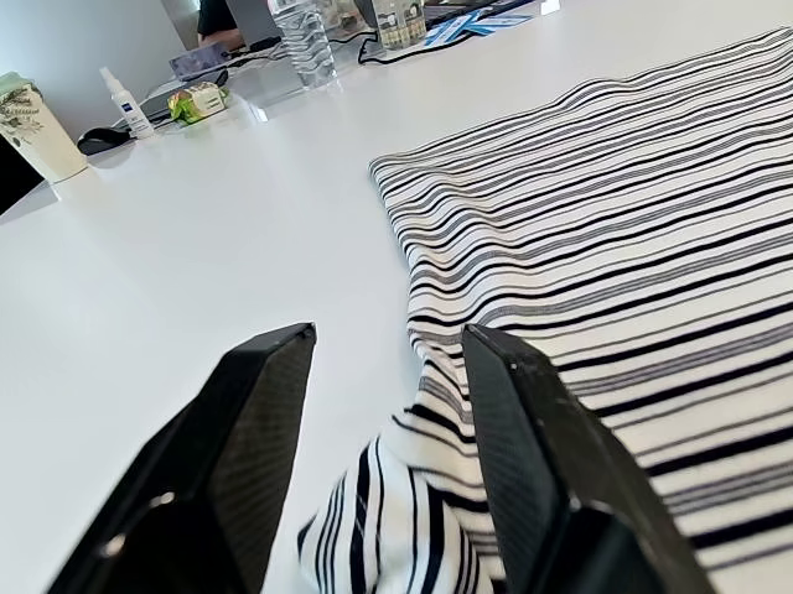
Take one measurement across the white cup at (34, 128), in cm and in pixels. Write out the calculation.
Real size ≈ 8.1 cm
Edge pixels: (11, 145), (54, 115)
Apparent size = √((54 - 11)² + (145 - 115)²) = 52 px
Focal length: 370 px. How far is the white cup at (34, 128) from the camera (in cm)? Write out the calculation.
Depth = focal length × real size / apparent size = 370 × 8.1 / 52 = 57.6 cm
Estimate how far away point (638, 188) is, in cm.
21.2
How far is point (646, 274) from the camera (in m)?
0.166
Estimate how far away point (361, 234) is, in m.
0.259
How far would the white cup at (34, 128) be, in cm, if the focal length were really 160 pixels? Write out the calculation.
Depth = focal length × real size / apparent size = 160 × 8.1 / 52 = 24.9 cm
